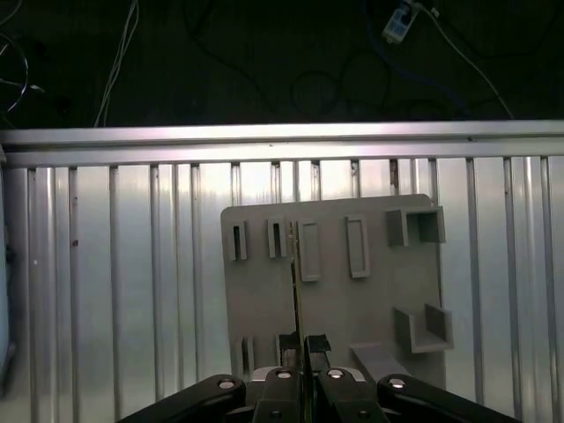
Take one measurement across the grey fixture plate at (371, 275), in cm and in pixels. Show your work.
Physical size ≈ 20.8 cm
Edge pixels: (227, 303), (438, 289)
Size in the image = √((438 − 227)² + (303 − 289)²) = 211 px
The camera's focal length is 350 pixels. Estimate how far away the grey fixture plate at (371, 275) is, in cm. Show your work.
Depth = focal length × physical size ÷ size in the image = 350 × 20.8 ÷ 211 = 34.5 cm
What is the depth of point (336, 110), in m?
1.23
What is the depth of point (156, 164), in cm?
34.6
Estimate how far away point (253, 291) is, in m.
0.34
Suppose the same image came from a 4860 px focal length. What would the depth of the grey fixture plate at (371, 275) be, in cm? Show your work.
Depth = focal length × physical size ÷ size in the image = 4860 × 20.8 ÷ 211 = 479.1 cm
